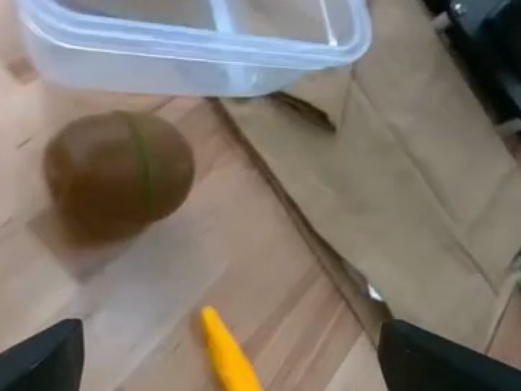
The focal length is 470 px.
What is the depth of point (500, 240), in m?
0.35
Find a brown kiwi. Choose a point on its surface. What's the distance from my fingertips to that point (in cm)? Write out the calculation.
Where the fingertips would meet: pixel (242, 344), depth ≈ 11.0 cm
Brown kiwi: pixel (118, 173), depth ≈ 18.6 cm
Forward = object depth - fingertip depth = 18.6 - 11.0 = 7.6 cm
Right of the fingertips ≈ -4.2 cm
Down from the fingertips ≈ -5.5 cm
Straight-line distance = √(forward² + right² + down²) = √(7.6² + (-4.2)² + (-5.5)²) = 10.3 cm
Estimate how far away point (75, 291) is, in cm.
21.1
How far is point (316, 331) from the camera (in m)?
0.26
